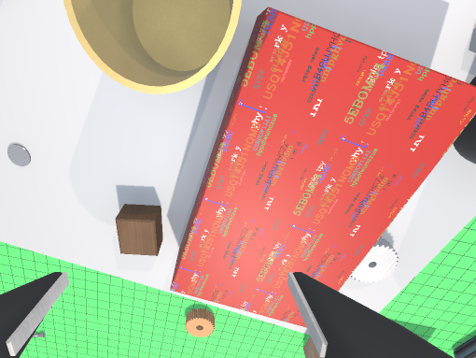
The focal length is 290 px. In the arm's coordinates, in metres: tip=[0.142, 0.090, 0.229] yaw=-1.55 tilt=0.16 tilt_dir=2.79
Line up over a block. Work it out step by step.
Block: at (139, 229)
Spot straight below the gripper: (203, 148)
Offset right in the picture: about -0.051 m
Offset up in the picture: about -0.059 m
Picture right, in the arm's axes = (cos(yaw), sin(yaw)) = (cos(-1.55), sin(-1.55)) = (0.021, -1.000)
Picture up, in the arm's axes = (-sin(yaw), cos(yaw)) = (1.000, 0.021)
Move = offset right * picture right + offset up * picture up = -0.051 * (0.021, -1.000) + (-0.059) * (1.000, 0.021) = (-0.060, 0.050) m
New position = tip + move = (0.142, 0.090) + (-0.060, 0.050) = (0.082, 0.140) m
Distance to move = sqrt((-0.060)^2 + 0.050^2) = 0.078 m
Lined up before moving (within 0.02 m)? 0.078 >= 0.02, so no
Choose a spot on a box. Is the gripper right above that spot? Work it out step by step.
Box: at (312, 163)
Spot straight below the gripper: (203, 148)
Offset right in the picture: about 0.067 m
Offset up in the picture: about 0.009 m (measured in the arm's xy plane; from this camera angle, the point appears below the landing spot)
Picture right, in the arm's axes = (cos(yaw), sin(yaw)) = (cos(-1.55), sin(-1.55)) = (0.021, -1.000)
Picture up, in the arm's axes = (-sin(yaw), cos(yaw)) = (1.000, 0.021)
Move = offset right * picture right + offset up * picture up = 0.067 * (0.021, -1.000) + 0.009 * (1.000, 0.021) = (0.010, -0.067) m
New position = tip + move = (0.142, 0.090) + (0.010, -0.067) = (0.152, 0.023) m
Distance to move = sqrt(0.010^2 + (-0.067)^2) = 0.068 m
Lined up (within 0.02 m)? 0.068 >= 0.02, so no
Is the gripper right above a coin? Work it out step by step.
Coin: at (19, 155)
Spot straight below the gripper: (203, 148)
Offset right in the picture: about -0.152 m
Offset up in the picture: about -0.007 m
Picture right, in the arm's axes = (cos(yaw), sin(yaw)) = (cos(-1.55), sin(-1.55)) = (0.021, -1.000)
Picture up, in the arm's axes = (-sin(yaw), cos(yaw)) = (1.000, 0.021)
Move = offset right * picture right + offset up * picture up = -0.152 * (0.021, -1.000) + (-0.007) * (1.000, 0.021) = (-0.010, 0.152) m
New position = tip + move = (0.142, 0.090) + (-0.010, 0.152) = (0.132, 0.242) m
Distance to move = sqrt((-0.010)^2 + 0.152^2) = 0.152 m
Lined up (within 0.02 m)? 0.152 >= 0.02, so no
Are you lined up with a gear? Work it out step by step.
Gear: at (377, 263)
Spot straight below the gripper: (203, 148)
Offset right in the picture: about 0.152 m
Offset up in the picture: about -0.096 m
Picture right, in the arm's axes = (cos(yaw), sin(yaw)) = (cos(-1.55), sin(-1.55)) = (0.021, -1.000)
Picture up, in the arm's axes = (-sin(yaw), cos(yaw)) = (1.000, 0.021)
Move = offset right * picture right + offset up * picture up = 0.152 * (0.021, -1.000) + (-0.096) * (1.000, 0.021) = (-0.093, -0.154) m
New position = tip + move = (0.142, 0.090) + (-0.093, -0.154) = (0.049, -0.064) m
Distance to move = sqrt((-0.093)^2 + (-0.154)^2) = 0.180 m
Lined up (within 0.02 m)? 0.180 >= 0.02, so no
